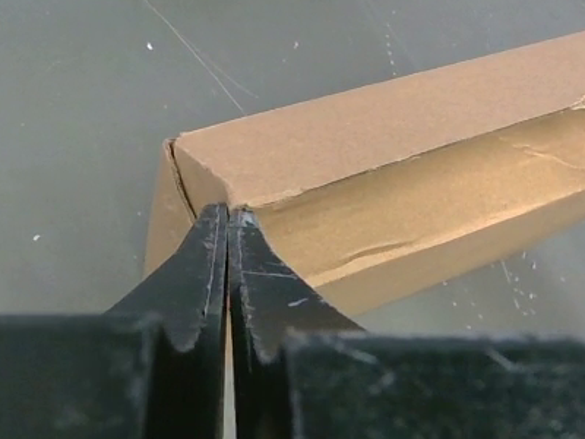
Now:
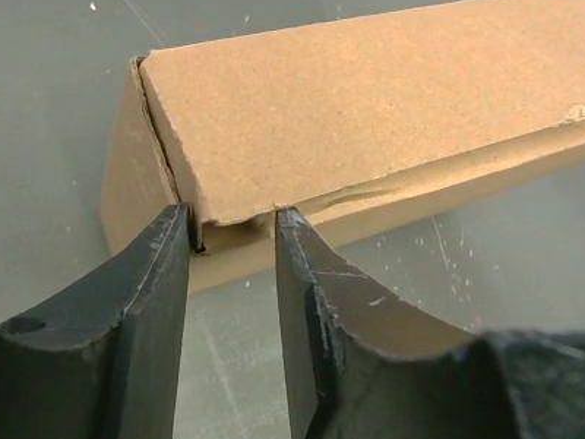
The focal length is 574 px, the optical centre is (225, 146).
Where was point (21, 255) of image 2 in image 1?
[94, 282]
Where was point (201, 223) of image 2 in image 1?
moved
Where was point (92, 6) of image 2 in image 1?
[149, 46]
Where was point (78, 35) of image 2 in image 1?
[137, 75]
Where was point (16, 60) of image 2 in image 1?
[83, 103]
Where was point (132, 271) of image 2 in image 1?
on the gripper
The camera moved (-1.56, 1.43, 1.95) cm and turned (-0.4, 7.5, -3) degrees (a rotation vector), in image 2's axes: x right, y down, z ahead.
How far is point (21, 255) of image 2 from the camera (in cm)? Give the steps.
Same point in image 1: (94, 282)
Lens distortion: small
Without the rotation = (94, 282) rotated by (0.4, -7.5, 3) degrees = (5, 274)
Parallax in y = 274 - 255 = 19 px
Pixels from centre = 274 - 146 = 128 px
Depth = (focal length × move down - pixels from centre × move ahead) / parallax = (574 × 1.43 - 128 × 1.95) / 19 = (820.82 - 249.6) / 19 = 571.22 / 19 = 30.1 cm
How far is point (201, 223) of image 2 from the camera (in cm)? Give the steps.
Same point in image 1: it moved, so can't triangulate
Depth by eye ≈ 14.9 cm
